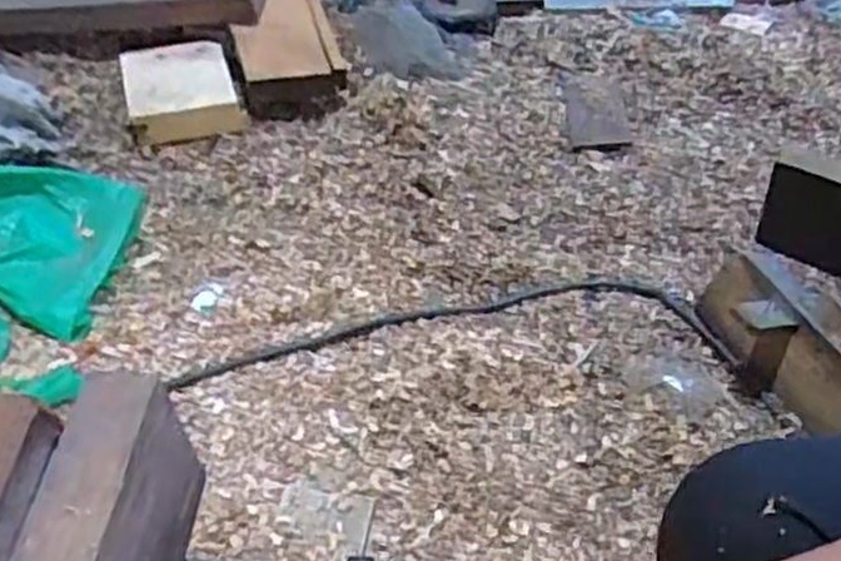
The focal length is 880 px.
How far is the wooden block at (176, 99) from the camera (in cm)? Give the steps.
Edges: (125, 106), (236, 86)
Actual span ≈ 11.4 cm
Span in pixels = √((236 − 125)² + (106 − 86)²) = 113 px
Distance from the camera = focal length × actual span ÷ span in pixels = 880 × 11.4 ÷ 113 = 88.8 cm
